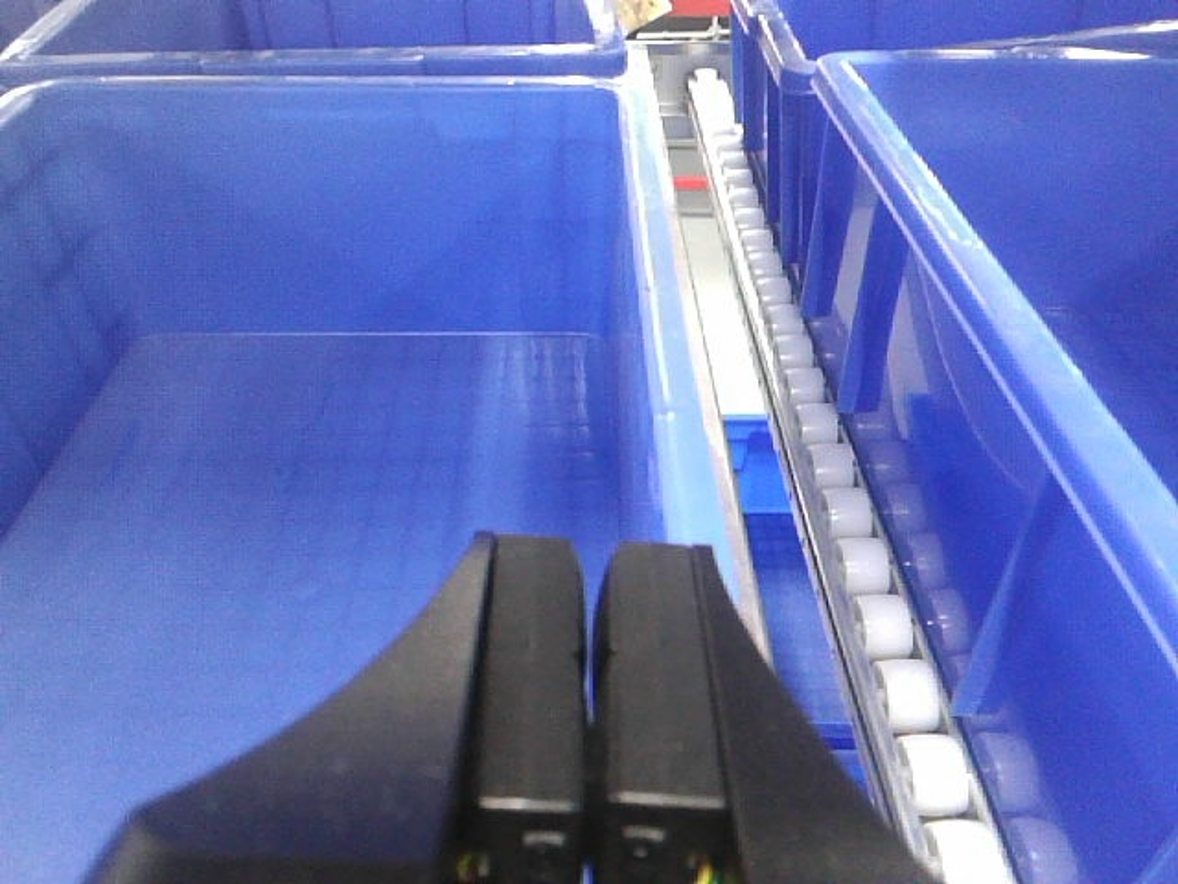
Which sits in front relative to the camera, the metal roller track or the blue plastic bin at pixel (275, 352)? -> From the camera's viewpoint, the closer of the metal roller track and the blue plastic bin at pixel (275, 352) is the blue plastic bin.
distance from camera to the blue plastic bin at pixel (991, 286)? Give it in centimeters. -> In this image, the depth of the blue plastic bin at pixel (991, 286) is roughly 31.9 cm.
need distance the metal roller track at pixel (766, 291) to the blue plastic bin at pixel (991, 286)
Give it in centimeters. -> The segment joining the metal roller track at pixel (766, 291) and the blue plastic bin at pixel (991, 286) has a length of 32.7 cm.
